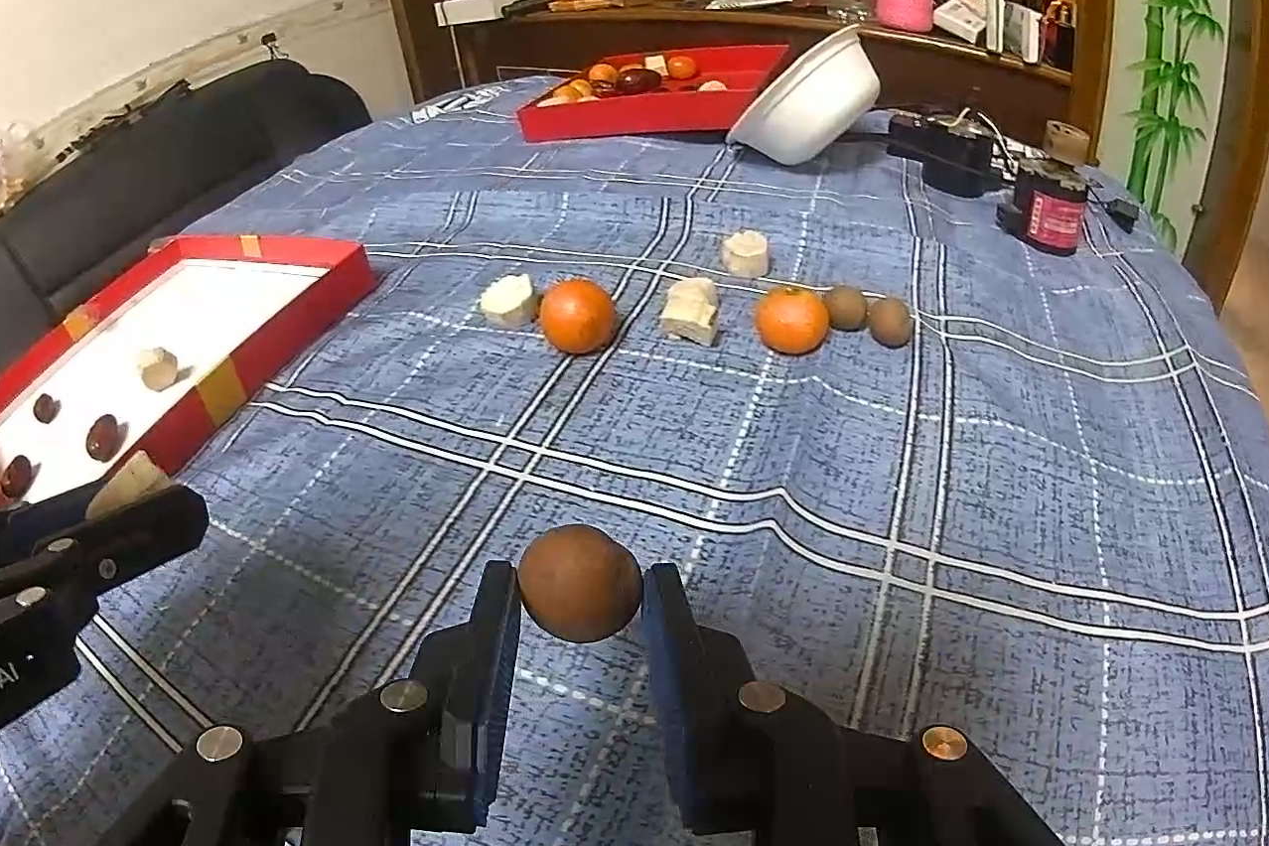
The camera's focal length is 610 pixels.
The round brown fruit at pixel (576, 576) — how wide is it in reality?
About 2.4 cm.
Which sits in front relative to the camera, the round brown fruit at pixel (576, 576) or the white fruit chunk at pixel (510, 302)?
The round brown fruit sits closer.
Can you see whether the white bowl at pixel (830, 82) or the blue checked cloth at pixel (1029, 526) is farther from the camera?
Looks like the white bowl.
